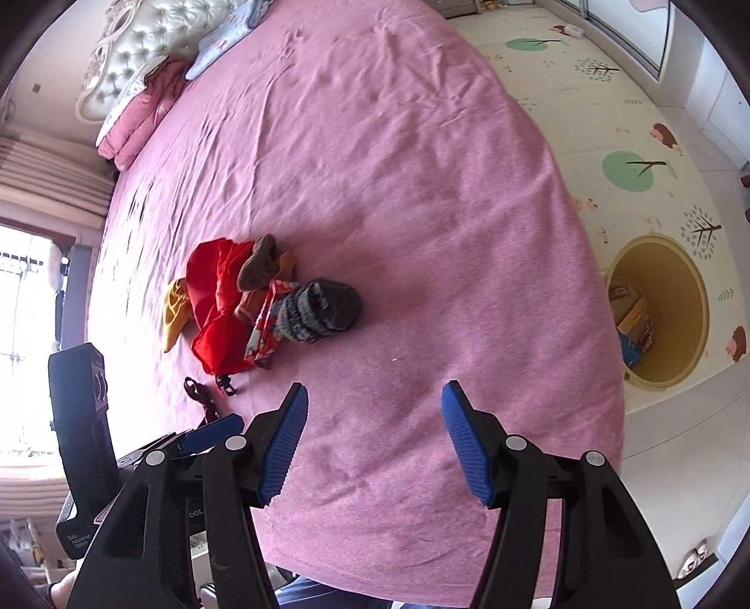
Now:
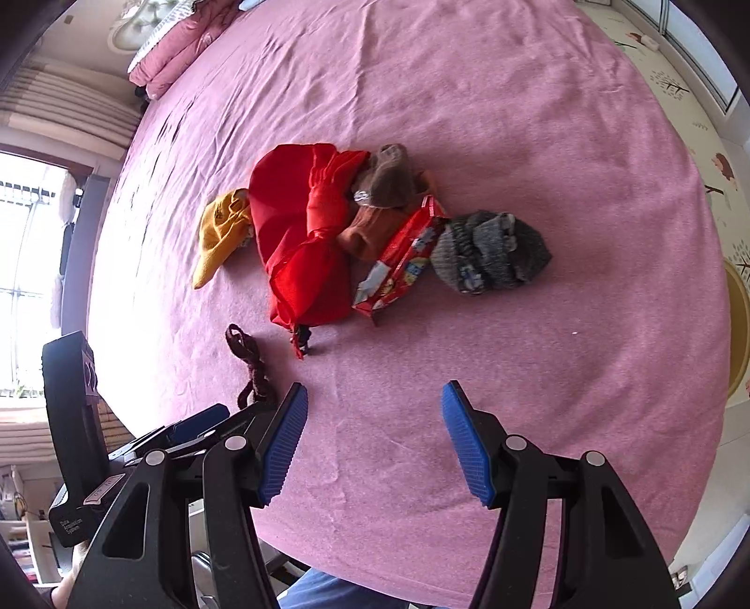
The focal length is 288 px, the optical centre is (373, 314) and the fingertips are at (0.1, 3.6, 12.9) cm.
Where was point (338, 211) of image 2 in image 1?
[232, 294]
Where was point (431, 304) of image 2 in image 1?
[296, 351]
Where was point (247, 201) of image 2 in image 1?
[186, 287]
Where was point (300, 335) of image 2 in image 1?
[222, 381]
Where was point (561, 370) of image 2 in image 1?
[387, 390]
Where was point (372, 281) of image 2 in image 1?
[253, 341]
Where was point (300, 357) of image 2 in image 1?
[230, 396]
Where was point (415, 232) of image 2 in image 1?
[268, 305]
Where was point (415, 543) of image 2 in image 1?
[321, 531]
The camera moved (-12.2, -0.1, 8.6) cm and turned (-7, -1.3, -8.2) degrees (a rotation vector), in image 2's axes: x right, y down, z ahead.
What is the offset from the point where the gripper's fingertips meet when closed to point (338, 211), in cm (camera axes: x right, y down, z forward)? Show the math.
Same point in image 1: (232, 294)
Lens distortion: too large to triangulate
Depth by eye: about 21.9 cm
Right of the camera: about -2.8 cm
Down from the camera: about -8.3 cm
Offset = (right, down, depth) - fingertips = (-2.8, -8.3, 21.9) - (0.1, 3.6, 12.9) = (-2.9, -11.9, 9.0) cm
Between the fingers? no
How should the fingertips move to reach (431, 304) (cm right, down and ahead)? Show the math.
Same point in image 1: (296, 351)
Lens distortion: small
With the camera's turn undone = (296, 351) rotated by (7, 1.3, 8.2) degrees = (301, 305)
Shift in x = 301 - 431 = -130 px
Pixels from centre = 301 - 373 = -72 px
Depth = (focal length * move right - pixels from centre * move ahead) / shift = (288 * (-12.2) - (-72) * 8.6) / (-130) = (-3513.6 - (-619.2)) / (-130) = -2894.4 / (-130) = 22.3 cm
Right of the camera = (x - centre x) * depth / focal length = (431 - 373) * 22.3 / 288 = 4.5 cm
Down from the camera = (y - centre y) * depth / focal length = (304 - 314) * 22.3 / 288 = -0.8 cm
Offset = (right, down, depth) - fingertips = (4.5, -0.8, 22.3) - (0.1, 3.6, 12.9) = (4.4, -4.4, 9.4) cm
Between the fingers? no
